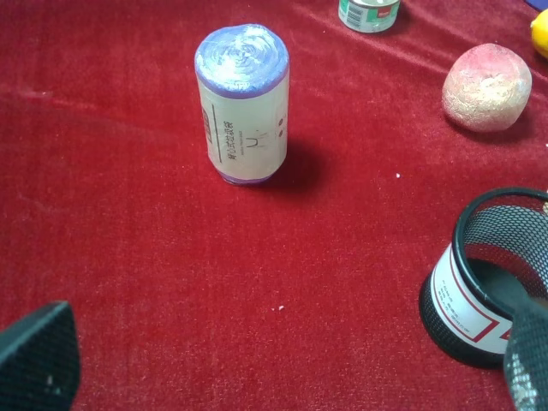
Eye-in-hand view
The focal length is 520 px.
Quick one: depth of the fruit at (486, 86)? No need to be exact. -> Looks like 43 centimeters.
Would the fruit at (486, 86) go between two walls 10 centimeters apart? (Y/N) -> Y
